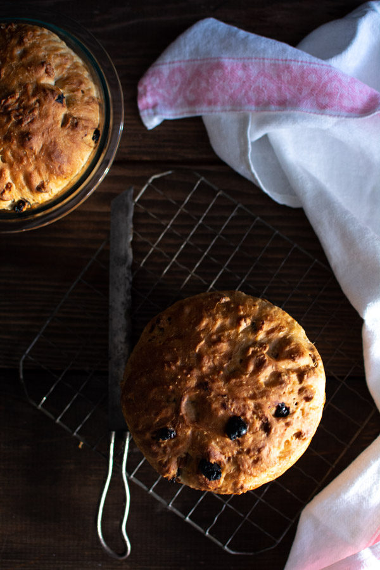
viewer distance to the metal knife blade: 713 millimetres
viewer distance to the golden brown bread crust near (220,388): 652 millimetres
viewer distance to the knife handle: 691 millimetres
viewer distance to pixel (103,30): 760 millimetres
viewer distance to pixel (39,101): 639 millimetres
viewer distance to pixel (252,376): 652 millimetres
